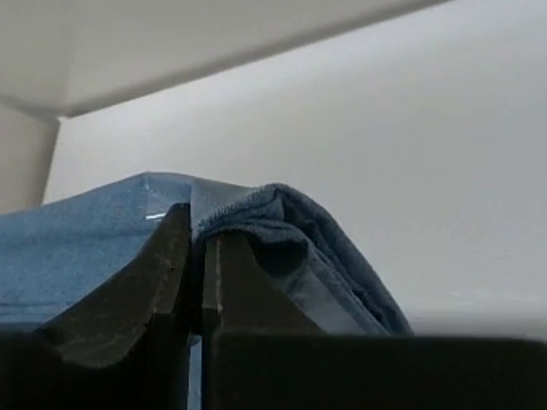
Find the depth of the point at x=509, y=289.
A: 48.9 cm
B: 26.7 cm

A

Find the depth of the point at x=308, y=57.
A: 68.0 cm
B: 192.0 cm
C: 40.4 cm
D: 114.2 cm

A

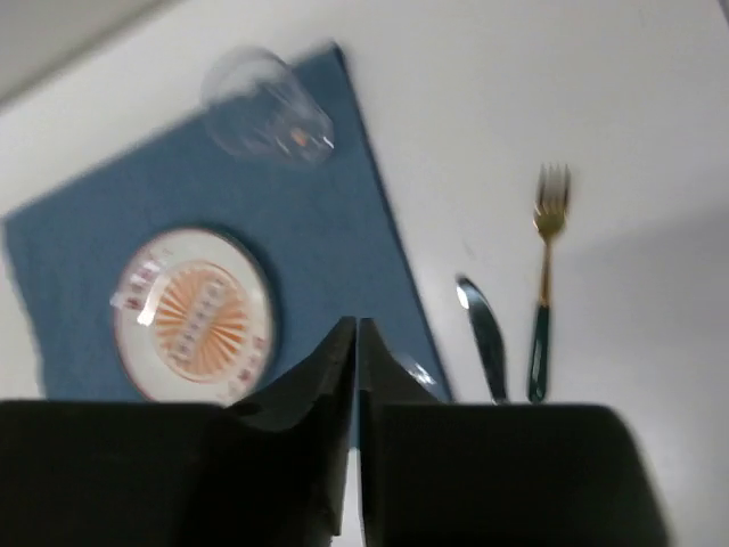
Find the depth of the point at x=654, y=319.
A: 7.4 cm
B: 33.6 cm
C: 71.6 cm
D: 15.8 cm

B

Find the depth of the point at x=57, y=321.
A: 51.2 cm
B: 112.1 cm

A

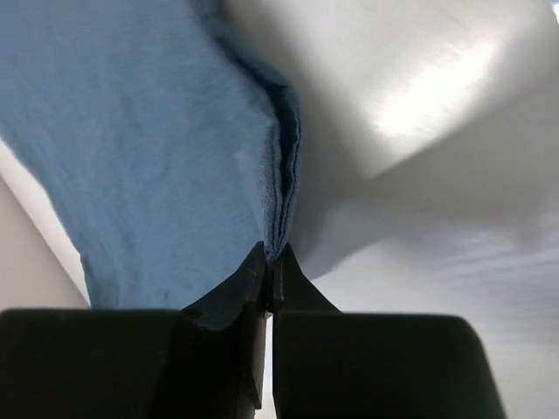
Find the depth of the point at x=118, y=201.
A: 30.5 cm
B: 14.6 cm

A

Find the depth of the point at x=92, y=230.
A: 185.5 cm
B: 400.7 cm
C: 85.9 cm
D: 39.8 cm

D

